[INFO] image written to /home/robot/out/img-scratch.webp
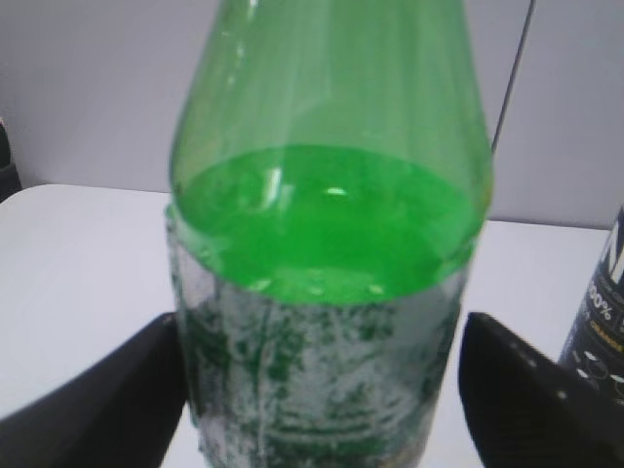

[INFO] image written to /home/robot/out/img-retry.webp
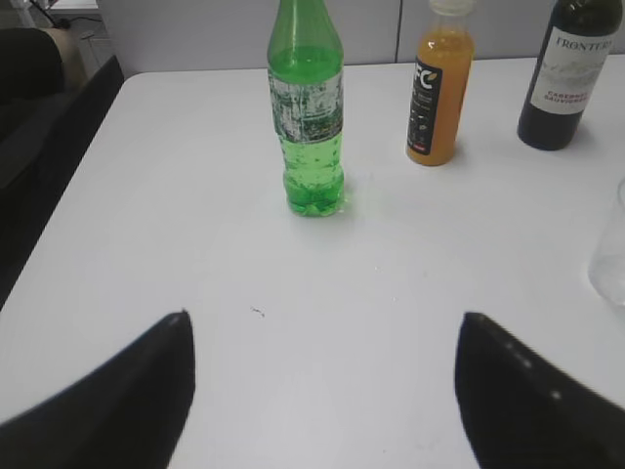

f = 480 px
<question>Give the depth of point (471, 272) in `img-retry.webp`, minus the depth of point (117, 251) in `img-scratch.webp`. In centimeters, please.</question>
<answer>7.9 centimeters</answer>
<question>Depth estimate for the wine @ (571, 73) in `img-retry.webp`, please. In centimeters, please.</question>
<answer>44.1 centimeters</answer>
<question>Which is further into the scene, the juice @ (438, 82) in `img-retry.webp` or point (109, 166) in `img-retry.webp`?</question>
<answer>point (109, 166) in `img-retry.webp`</answer>
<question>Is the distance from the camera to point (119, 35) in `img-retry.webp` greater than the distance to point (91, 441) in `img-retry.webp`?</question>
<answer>yes</answer>
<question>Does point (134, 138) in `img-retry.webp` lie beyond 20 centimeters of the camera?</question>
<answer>yes</answer>
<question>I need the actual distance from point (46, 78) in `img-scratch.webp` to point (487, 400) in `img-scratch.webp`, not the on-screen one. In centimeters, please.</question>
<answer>39.6 centimeters</answer>
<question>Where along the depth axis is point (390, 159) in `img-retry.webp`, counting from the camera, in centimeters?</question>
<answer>51.3 centimeters</answer>
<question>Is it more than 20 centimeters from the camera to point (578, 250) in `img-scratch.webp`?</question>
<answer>yes</answer>
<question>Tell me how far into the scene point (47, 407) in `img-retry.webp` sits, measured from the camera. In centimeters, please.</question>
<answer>7.6 centimeters</answer>
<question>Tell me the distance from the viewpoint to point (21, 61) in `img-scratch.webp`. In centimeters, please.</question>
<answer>37.1 centimeters</answer>
